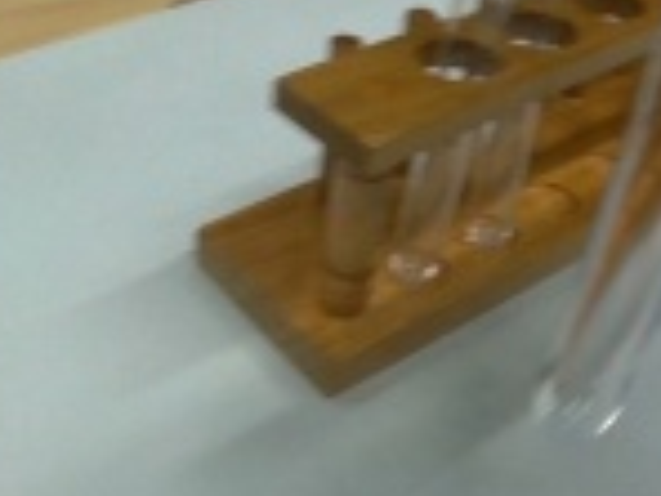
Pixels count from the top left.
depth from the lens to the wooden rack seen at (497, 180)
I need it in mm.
293 millimeters
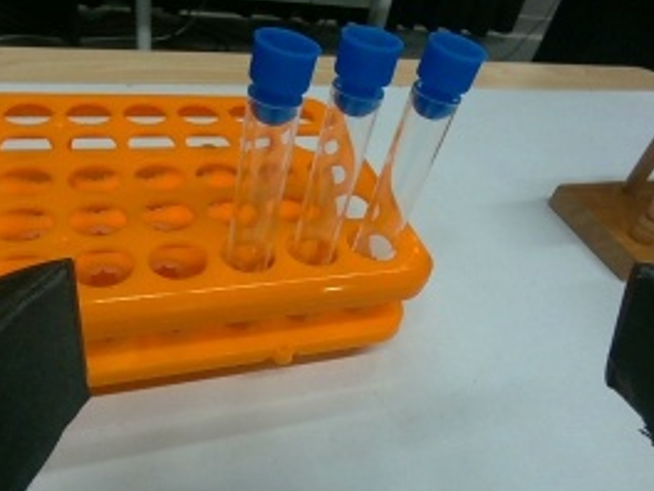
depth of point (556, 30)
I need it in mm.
1454 millimeters
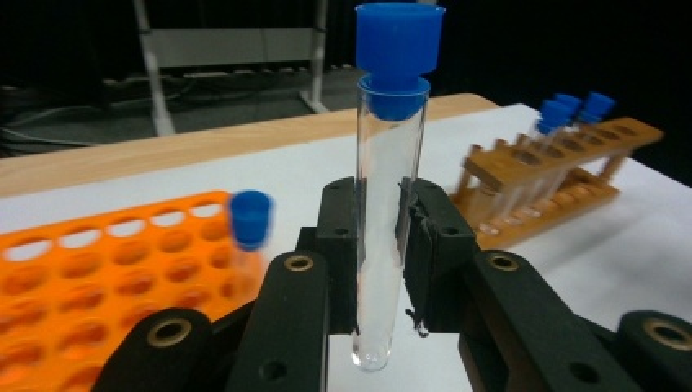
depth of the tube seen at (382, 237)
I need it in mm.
78 millimeters
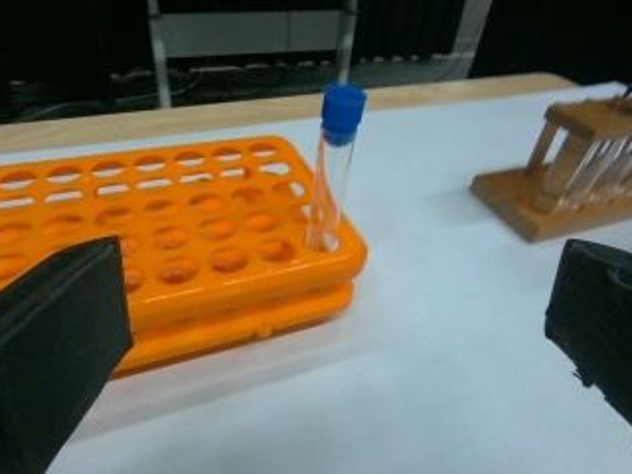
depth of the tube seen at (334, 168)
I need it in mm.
177 millimeters
